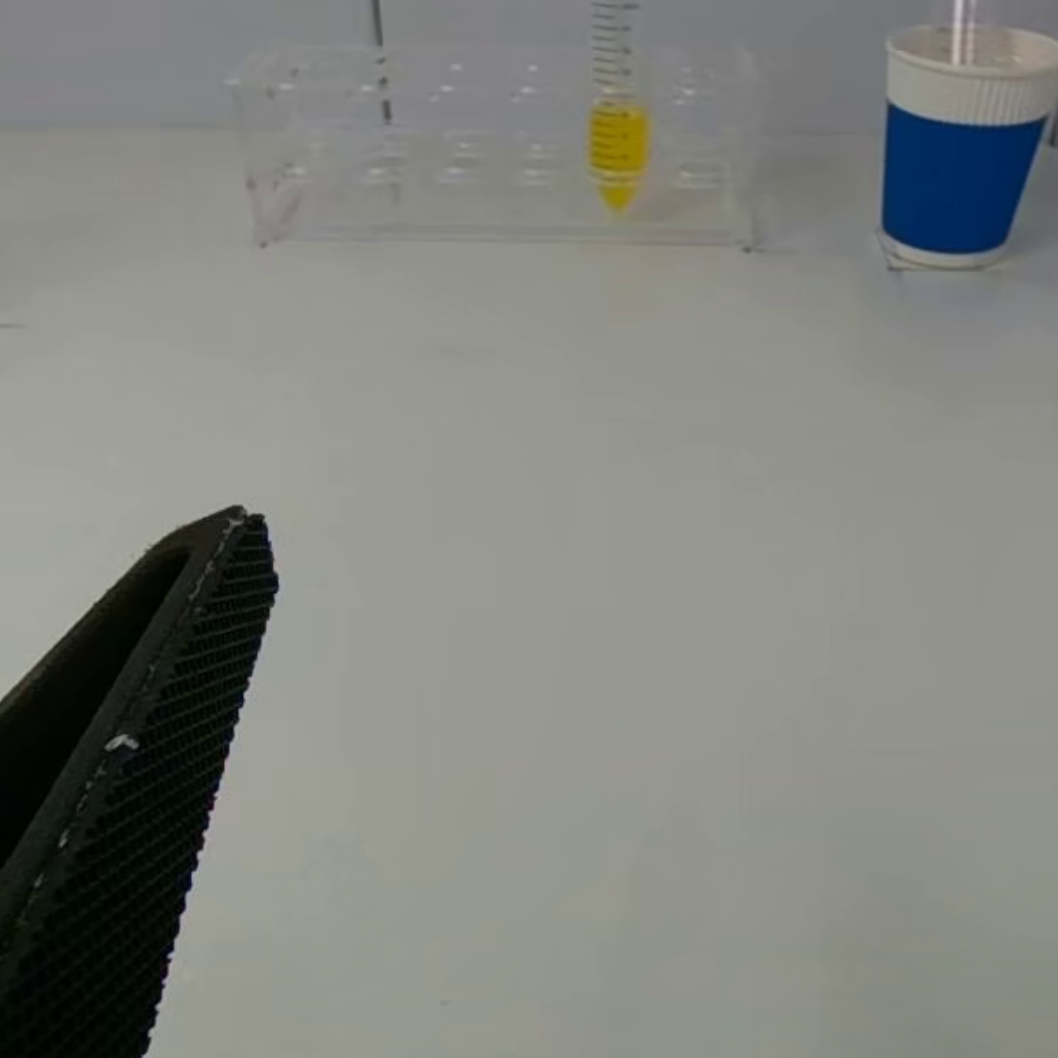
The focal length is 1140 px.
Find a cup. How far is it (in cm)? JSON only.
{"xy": [973, 80], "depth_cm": 46.0}
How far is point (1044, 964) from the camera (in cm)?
23.9
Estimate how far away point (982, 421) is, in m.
0.416
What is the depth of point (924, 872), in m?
0.257
